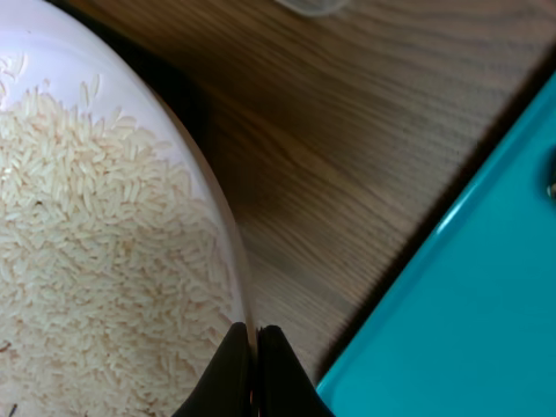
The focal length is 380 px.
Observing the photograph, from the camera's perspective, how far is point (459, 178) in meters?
0.225

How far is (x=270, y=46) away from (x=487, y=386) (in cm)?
25.5

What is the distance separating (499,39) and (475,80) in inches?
0.88

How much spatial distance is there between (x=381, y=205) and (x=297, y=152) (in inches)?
2.42

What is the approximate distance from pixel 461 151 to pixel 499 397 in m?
0.163

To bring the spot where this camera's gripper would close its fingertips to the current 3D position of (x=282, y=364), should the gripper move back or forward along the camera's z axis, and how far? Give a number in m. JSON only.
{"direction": "back", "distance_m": 0.024}

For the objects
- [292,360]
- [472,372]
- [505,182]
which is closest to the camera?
[292,360]

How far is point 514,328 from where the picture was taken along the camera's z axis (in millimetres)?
238

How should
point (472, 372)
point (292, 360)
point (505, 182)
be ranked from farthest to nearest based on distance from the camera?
point (472, 372) > point (505, 182) > point (292, 360)

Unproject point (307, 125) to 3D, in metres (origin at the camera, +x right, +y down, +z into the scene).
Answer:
(0.017, -0.050, 0.230)

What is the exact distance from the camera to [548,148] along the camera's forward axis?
0.212 meters

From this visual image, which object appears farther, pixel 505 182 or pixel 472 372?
pixel 472 372

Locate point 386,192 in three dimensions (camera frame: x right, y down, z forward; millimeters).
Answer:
(65, -9, 233)

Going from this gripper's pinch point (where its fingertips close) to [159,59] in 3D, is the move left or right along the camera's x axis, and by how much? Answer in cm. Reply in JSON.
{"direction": "left", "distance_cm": 6.8}

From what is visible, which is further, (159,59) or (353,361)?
(353,361)

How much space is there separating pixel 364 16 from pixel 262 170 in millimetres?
105

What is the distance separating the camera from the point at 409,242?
0.780 feet

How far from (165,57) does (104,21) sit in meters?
0.046

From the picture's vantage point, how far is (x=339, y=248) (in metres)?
0.245

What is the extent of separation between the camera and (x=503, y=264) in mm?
230

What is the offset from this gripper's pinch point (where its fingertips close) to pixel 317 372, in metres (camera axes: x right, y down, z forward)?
(0.035, 0.083, 0.174)

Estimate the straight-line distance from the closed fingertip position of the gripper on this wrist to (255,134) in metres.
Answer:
0.162

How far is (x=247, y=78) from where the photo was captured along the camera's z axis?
0.228m

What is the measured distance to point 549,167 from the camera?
214 millimetres

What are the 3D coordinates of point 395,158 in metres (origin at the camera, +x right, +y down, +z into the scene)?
(0.069, -0.030, 0.227)

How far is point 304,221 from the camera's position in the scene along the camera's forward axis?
0.244 m

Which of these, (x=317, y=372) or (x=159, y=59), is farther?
(x=317, y=372)
